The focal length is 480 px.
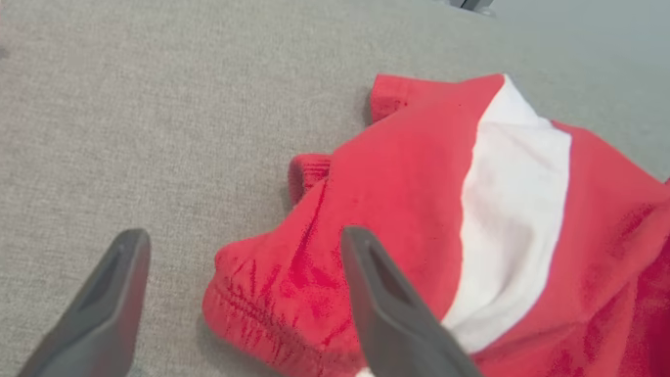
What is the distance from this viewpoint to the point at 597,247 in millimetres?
189

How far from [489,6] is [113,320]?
78.5cm

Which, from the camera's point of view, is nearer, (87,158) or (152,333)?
(152,333)

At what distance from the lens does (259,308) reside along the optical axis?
0.466 feet

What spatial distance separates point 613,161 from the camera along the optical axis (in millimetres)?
221

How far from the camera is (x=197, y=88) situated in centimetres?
23.9

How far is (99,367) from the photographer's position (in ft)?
0.22

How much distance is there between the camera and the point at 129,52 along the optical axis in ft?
0.79

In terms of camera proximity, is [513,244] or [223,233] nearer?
[513,244]

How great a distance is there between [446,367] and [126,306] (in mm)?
53

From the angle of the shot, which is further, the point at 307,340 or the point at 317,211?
the point at 317,211

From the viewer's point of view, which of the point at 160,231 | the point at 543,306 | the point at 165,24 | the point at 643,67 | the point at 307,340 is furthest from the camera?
the point at 643,67

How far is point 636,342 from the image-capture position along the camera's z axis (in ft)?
0.64

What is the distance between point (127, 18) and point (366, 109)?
5.65 inches

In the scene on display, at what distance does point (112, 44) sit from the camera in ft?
0.78

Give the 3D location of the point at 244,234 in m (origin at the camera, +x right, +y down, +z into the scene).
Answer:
(-0.038, 0.020, 0.198)

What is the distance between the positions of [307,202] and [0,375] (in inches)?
4.58

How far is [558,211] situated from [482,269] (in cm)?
4.5

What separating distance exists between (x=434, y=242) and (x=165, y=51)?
176mm

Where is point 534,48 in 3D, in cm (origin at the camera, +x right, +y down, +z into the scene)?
(15.8, -11.2, 41.6)

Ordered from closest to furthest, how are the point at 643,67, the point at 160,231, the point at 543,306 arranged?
the point at 543,306 < the point at 160,231 < the point at 643,67

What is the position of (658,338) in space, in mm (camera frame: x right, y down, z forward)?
(121, 57, 195)

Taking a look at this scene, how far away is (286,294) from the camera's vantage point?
0.472 feet
